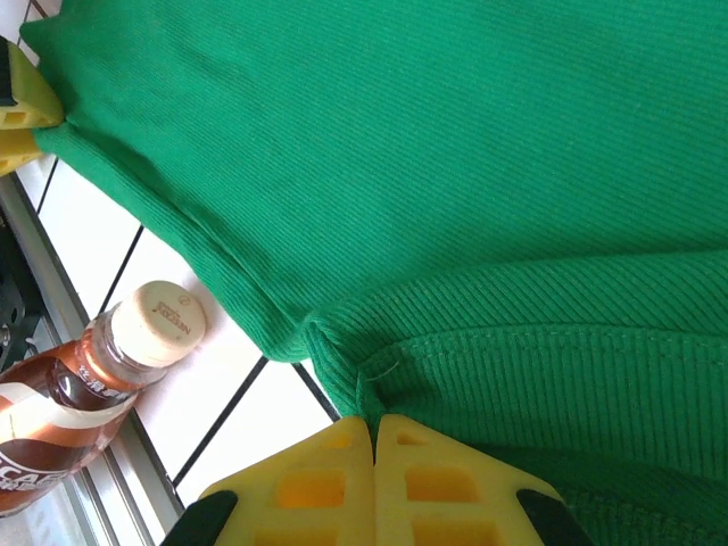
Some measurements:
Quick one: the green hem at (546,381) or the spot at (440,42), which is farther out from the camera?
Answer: The spot at (440,42).
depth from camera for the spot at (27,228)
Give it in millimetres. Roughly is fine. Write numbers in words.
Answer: Two hundred ninety-three millimetres.
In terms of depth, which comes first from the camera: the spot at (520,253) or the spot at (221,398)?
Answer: The spot at (520,253).
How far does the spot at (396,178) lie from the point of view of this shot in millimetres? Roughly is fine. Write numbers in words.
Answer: One hundred thirty-nine millimetres.
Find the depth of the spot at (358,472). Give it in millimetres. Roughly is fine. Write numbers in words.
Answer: Sixty-eight millimetres.
